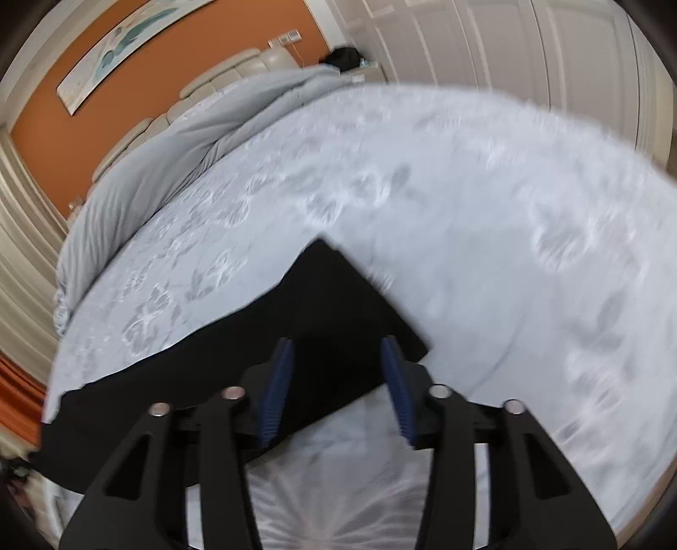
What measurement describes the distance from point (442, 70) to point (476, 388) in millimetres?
1495

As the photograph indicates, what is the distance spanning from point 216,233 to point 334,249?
242mm

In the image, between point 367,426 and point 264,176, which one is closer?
point 367,426

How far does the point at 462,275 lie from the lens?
0.557 feet

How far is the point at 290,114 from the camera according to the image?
819 millimetres

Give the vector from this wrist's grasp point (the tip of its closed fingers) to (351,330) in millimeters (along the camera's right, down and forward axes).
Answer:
(9, 0, 40)

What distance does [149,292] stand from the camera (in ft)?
1.211

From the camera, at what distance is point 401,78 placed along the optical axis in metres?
1.290

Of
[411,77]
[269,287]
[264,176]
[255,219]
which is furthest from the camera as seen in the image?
[411,77]

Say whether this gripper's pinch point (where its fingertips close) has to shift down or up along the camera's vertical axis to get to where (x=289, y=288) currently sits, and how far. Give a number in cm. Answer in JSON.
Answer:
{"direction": "up", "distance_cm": 2.5}

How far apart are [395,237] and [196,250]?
32.0 cm

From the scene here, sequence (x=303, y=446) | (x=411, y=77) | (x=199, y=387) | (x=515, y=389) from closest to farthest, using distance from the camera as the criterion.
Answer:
(x=515, y=389), (x=303, y=446), (x=199, y=387), (x=411, y=77)

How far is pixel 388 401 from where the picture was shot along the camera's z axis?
0.451 feet

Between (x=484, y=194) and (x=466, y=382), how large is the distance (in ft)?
0.564

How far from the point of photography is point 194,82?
1.177 m

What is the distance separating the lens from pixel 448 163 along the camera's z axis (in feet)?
0.851

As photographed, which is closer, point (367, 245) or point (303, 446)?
point (303, 446)

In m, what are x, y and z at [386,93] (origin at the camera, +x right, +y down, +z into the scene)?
(0.132, -0.488, 0.567)

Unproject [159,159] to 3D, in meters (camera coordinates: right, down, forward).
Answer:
(-0.607, -0.396, 0.674)

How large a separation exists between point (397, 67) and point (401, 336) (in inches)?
69.85

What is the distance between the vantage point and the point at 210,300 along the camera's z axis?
0.272 meters

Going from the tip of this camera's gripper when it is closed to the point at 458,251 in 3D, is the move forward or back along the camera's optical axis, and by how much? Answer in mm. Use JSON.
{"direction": "forward", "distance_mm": 54}

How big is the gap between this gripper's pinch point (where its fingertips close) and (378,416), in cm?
5.1

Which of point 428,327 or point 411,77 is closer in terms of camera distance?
point 428,327

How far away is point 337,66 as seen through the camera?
132.1 cm

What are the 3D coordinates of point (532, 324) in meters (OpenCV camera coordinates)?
(0.121, 0.031, 0.126)

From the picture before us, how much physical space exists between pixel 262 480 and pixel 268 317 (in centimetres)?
13.1
